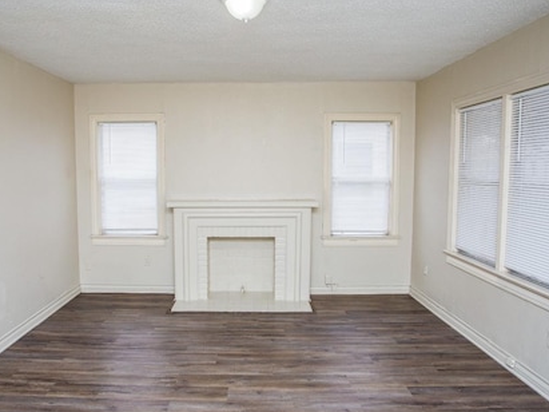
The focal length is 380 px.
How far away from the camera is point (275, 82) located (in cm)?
444

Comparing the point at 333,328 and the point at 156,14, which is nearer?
the point at 156,14

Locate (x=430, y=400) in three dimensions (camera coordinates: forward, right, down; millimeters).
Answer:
(2622, 1009, 1272)

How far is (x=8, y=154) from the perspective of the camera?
313cm

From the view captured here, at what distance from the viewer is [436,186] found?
422 cm

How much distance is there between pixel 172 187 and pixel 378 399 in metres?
3.08

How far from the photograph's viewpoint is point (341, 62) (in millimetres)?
3664

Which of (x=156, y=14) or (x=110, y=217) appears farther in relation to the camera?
(x=110, y=217)

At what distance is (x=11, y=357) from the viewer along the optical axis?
2927mm

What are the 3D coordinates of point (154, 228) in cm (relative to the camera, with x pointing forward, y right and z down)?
(457, -149, 27)

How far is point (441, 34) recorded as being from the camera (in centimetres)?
297

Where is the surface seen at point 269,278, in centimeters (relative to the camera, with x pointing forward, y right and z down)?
(469, -8, 89)

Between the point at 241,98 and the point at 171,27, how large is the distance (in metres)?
1.84

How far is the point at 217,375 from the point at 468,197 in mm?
2733

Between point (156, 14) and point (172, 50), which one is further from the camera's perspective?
point (172, 50)

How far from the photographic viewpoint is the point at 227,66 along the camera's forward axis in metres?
3.70

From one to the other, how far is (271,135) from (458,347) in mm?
2818

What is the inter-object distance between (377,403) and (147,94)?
12.6 ft

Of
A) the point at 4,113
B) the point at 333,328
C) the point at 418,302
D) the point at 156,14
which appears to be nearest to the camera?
the point at 156,14

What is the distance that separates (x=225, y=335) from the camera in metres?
3.53

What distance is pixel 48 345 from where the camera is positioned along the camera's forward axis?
316 centimetres

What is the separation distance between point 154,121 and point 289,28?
2.29 meters

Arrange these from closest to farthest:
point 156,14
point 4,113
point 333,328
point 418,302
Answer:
point 156,14 → point 4,113 → point 333,328 → point 418,302
